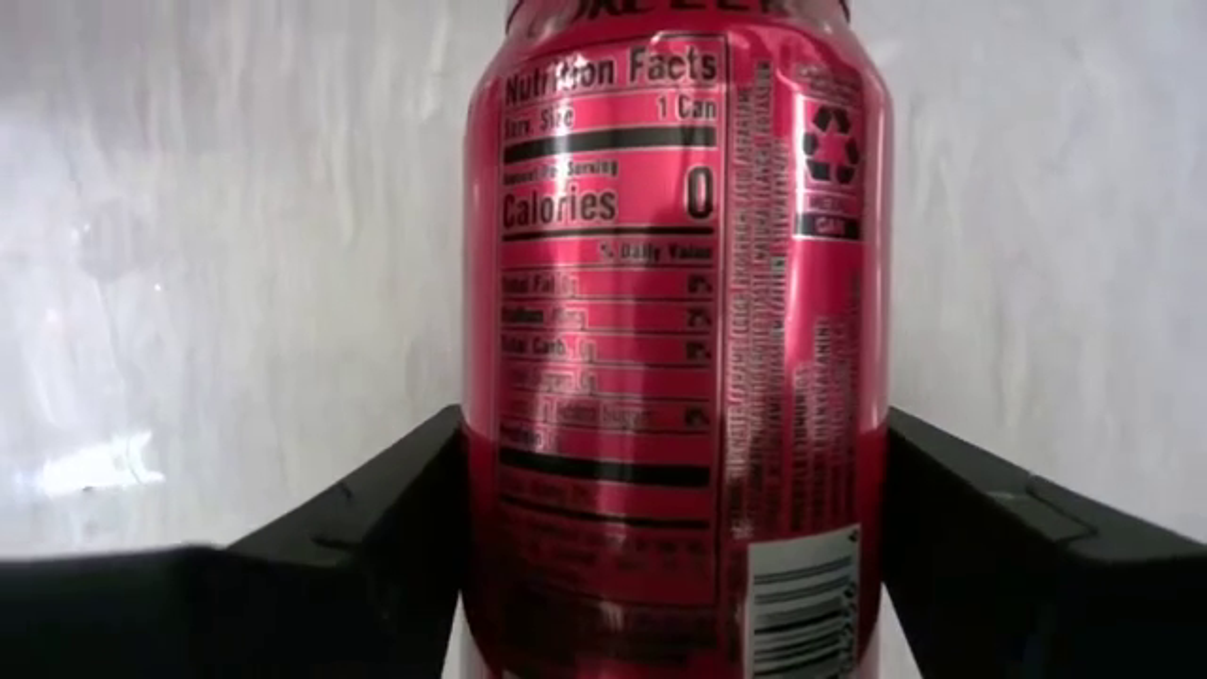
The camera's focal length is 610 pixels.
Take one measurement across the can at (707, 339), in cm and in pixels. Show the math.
Physical span ≈ 5.9 cm
Edge pixels: (465, 337), (887, 341)
Span in the image = √((887 - 465)² + (341 - 337)²) = 422 px
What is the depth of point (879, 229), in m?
0.082
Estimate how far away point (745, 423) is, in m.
0.072
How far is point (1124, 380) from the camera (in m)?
0.121
